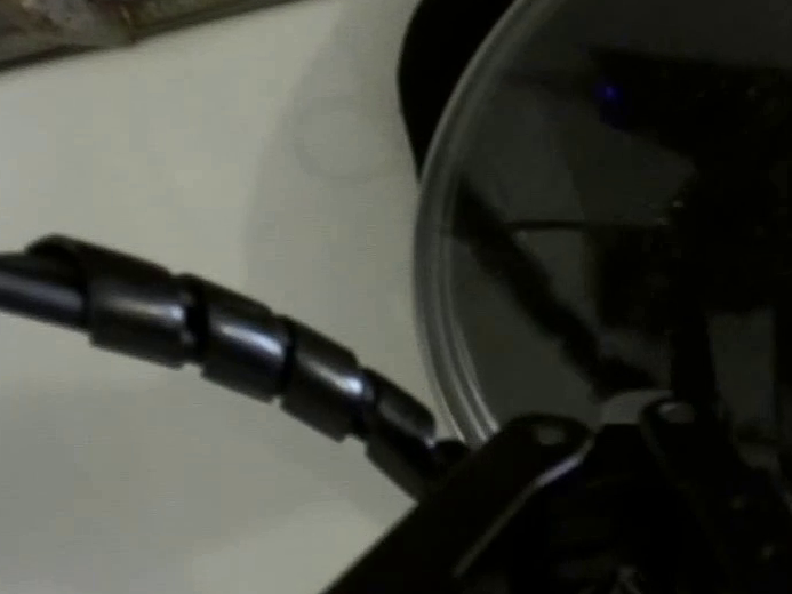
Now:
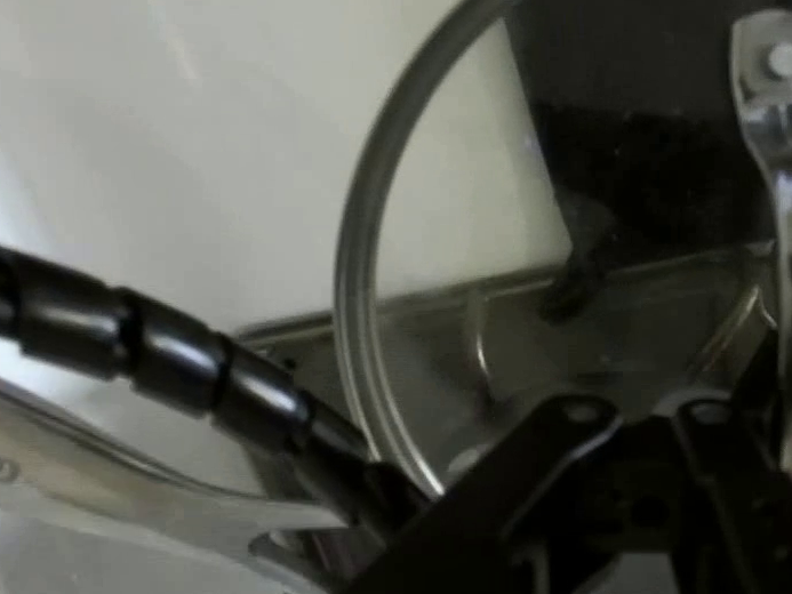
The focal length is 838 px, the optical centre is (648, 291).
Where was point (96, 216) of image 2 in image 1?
out of view
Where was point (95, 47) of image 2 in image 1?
out of view
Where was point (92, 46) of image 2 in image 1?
out of view
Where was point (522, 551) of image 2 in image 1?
on the gripper
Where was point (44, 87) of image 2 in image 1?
out of view
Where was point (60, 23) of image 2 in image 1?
out of view
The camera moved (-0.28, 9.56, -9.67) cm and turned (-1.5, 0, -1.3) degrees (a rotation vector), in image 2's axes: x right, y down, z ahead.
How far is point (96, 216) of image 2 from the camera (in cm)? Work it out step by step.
Same point in image 1: out of view, so can't triangulate
Depth by eye ≈ 31.4 cm
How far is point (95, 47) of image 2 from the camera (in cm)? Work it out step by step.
Same point in image 1: out of view, so can't triangulate
Depth by eye ≈ 29.4 cm
